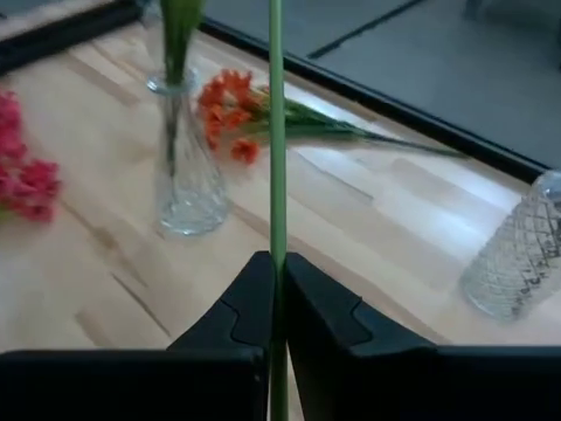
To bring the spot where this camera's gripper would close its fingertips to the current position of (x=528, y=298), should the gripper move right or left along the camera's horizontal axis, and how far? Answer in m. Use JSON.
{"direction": "right", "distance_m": 0.177}

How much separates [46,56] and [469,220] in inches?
24.18

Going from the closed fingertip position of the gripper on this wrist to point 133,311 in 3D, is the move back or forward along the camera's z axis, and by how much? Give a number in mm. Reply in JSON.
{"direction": "forward", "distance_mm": 188}

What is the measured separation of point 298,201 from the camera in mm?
384

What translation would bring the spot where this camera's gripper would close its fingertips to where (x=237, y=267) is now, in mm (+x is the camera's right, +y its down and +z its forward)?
(-39, 32, 221)

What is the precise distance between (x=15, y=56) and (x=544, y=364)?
671mm

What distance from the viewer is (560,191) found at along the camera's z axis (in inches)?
9.75

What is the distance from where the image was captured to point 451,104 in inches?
79.10

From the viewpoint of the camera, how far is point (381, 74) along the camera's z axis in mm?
2183

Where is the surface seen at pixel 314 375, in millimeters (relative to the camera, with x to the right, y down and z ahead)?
(6, 32, 74)

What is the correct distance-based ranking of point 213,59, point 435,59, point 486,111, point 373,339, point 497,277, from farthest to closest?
point 435,59
point 486,111
point 213,59
point 497,277
point 373,339

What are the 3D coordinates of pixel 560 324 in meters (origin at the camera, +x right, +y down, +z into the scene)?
(0.218, 0.089, 0.314)

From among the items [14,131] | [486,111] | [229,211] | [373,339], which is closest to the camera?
[373,339]

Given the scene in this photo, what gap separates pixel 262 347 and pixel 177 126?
0.250 meters

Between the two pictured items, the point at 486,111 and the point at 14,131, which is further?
the point at 486,111

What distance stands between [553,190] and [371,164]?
192 mm

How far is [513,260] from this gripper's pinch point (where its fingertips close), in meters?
0.237

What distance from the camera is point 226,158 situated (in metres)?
0.419

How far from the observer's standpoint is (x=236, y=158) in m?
0.418

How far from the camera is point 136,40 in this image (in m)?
0.588

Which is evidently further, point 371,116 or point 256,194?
point 371,116

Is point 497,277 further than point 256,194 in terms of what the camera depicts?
No

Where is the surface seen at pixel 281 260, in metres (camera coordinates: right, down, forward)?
(0.000, 0.013, 0.100)

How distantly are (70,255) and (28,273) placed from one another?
0.120ft

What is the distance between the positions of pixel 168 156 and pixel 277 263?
22.5 cm

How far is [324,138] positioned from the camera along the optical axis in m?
0.448

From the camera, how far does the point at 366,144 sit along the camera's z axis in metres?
0.445
